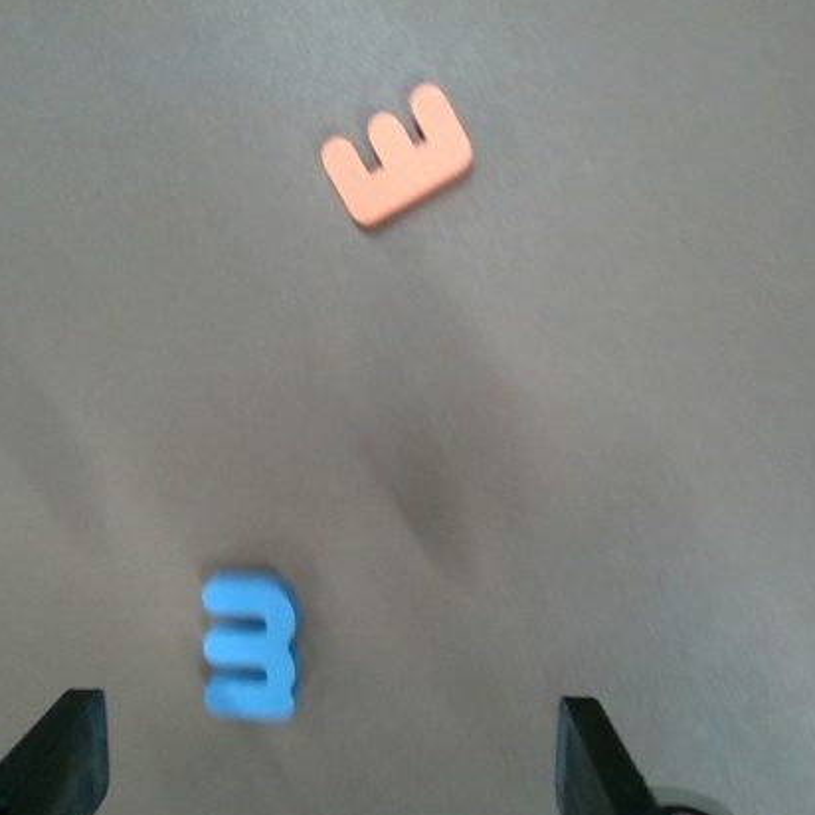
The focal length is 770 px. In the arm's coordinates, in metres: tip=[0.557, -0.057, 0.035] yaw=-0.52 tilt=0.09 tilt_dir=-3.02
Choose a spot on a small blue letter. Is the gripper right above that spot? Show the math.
Small blue letter: at (250, 659)
Spot straight below the gripper: (354, 654)
Gap right in the image ≈ -0.027 m
Gap up in the image ≈ 0.002 m
Image right, in the arm's axes = (cos(yaw), sin(yaw)) = (cos(-0.52), sin(-0.52)) = (0.868, -0.497)
Image up, in the arm's axes = (-sin(yaw), cos(yaw)) = (0.497, 0.868)
Move = gap right × image right + gap up × image up = -0.027 × (0.868, -0.497) + 0.002 × (0.497, 0.868) = (-0.022, 0.015) m
Target = tip + move = (0.557, -0.057) + (-0.022, 0.015) = (0.535, -0.042) m
Distance to move = √((-0.022)² + 0.015²) = 0.027 m
Lined up (within 0.02 m)? 0.027 ≥ 0.02, so no
